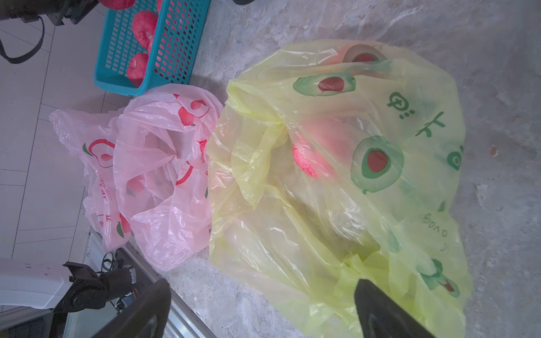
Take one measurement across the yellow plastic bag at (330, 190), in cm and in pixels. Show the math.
True size ≈ 26.9 cm
Edges: (209, 194), (456, 186)
Size in the image = √((456 - 209)² + (194 - 186)²) = 247 px
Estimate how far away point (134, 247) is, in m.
0.53
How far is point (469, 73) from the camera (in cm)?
21.0
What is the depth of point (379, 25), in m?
0.26
